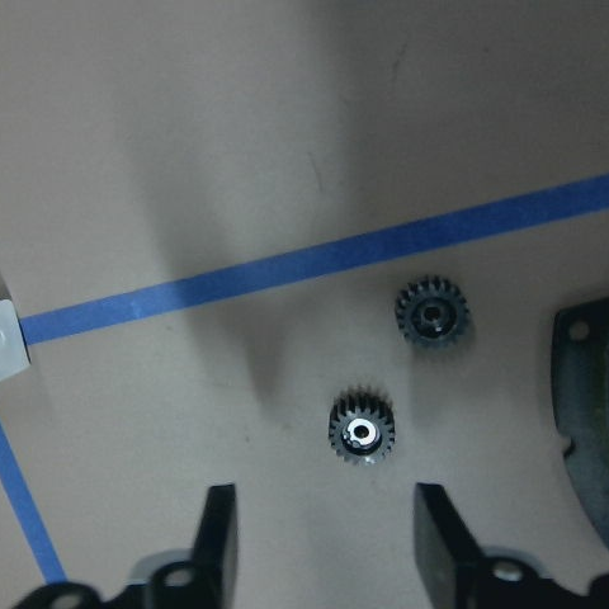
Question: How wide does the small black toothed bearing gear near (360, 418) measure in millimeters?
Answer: 21 millimeters

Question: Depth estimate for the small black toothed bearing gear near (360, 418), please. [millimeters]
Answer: 195 millimeters

